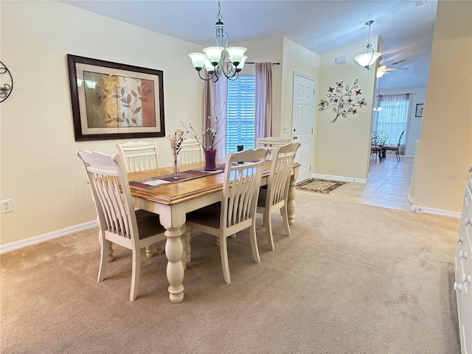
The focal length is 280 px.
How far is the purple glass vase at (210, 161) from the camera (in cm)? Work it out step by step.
Edges: (210, 148), (210, 171)
Actual size ≈ 20.6 cm
Size in the image = 171 - 148 = 23 px
Distance = focal length * actual size / size in the image = 280 * 20.6 / 23 = 250.8 cm
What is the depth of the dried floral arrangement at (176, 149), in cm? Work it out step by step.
Edges: (184, 130), (174, 165)
Actual size ≈ 28.8 cm
Size in the image = sqrt((184 - 174)^2 + (165 - 130)^2) = 36 px
Distance = focal length * actual size / size in the image = 280 * 28.8 / 36 = 224.0 cm
